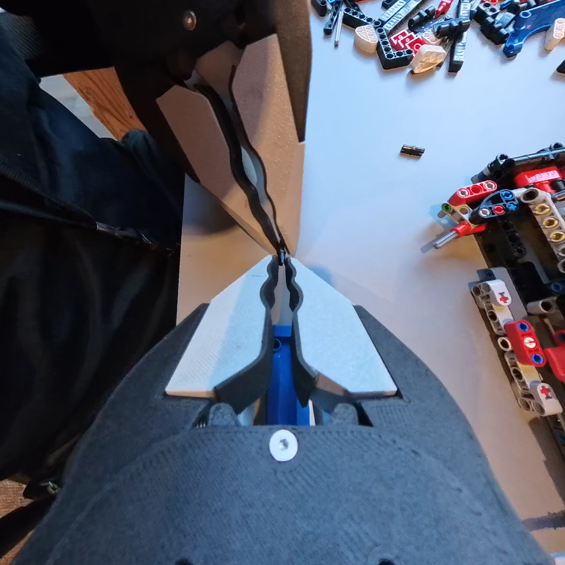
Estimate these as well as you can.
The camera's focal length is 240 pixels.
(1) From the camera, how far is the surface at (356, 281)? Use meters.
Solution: 0.161 m
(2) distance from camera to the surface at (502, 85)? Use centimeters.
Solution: 19.0 cm
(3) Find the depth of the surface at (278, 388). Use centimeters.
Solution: 13.7 cm
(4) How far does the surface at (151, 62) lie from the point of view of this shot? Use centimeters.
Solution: 10.8 cm
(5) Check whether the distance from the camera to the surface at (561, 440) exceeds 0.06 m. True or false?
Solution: True
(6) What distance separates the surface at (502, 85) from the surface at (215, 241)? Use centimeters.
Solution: 26.0 cm
